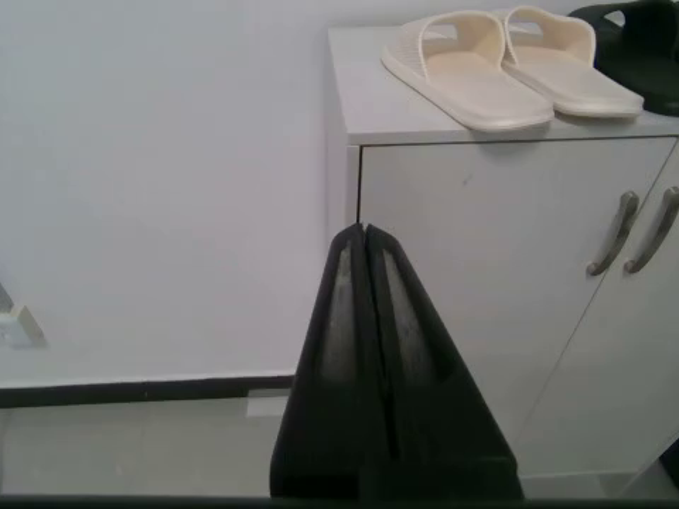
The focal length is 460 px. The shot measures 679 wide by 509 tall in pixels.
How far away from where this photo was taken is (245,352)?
31.26 inches

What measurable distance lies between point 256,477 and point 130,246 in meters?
0.44

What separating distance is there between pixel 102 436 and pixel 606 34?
3.022 feet

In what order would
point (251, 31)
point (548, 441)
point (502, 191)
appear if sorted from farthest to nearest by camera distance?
point (548, 441)
point (251, 31)
point (502, 191)

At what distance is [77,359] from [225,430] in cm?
28.5

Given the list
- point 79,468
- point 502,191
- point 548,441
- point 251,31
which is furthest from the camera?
point 79,468

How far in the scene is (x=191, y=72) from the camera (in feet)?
1.60

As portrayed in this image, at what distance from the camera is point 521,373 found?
0.48 m

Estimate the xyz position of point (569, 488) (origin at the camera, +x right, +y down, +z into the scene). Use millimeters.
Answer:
(377, 385, 750)

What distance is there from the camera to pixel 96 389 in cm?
80.7

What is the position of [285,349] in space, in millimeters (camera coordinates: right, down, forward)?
(-97, 167, 798)

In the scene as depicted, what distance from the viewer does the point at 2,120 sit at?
49.4 centimetres

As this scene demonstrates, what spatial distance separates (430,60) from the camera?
339 mm

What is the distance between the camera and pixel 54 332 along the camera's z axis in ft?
2.35

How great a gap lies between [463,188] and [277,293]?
1.450ft

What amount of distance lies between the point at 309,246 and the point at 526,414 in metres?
0.35

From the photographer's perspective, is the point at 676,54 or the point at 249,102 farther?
the point at 249,102

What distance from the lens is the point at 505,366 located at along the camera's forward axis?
1.537ft

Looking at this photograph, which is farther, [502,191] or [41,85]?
[41,85]

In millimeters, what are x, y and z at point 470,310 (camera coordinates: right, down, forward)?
(113, 49, 400)

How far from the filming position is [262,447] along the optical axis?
31.40 inches

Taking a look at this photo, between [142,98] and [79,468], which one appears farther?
[79,468]

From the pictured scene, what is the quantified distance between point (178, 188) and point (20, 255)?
254 mm
